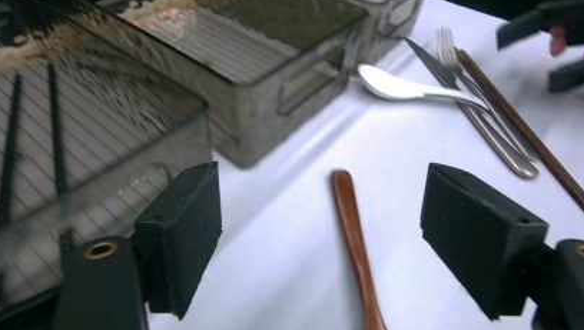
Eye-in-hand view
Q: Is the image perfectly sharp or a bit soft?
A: A bit soft and blurry
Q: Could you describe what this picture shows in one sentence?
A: A gripper's black jaws are poised over a white table holding a brown wooden utensil, with a white spoon, a knife, a fork and a thin brown stick beside see-through grey bins.
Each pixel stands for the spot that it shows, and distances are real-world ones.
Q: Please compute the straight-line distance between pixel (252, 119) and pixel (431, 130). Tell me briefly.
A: That's roughly 17.1 centimeters.
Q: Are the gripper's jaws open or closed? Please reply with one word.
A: Open
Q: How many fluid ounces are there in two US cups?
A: 16 fluid ounces
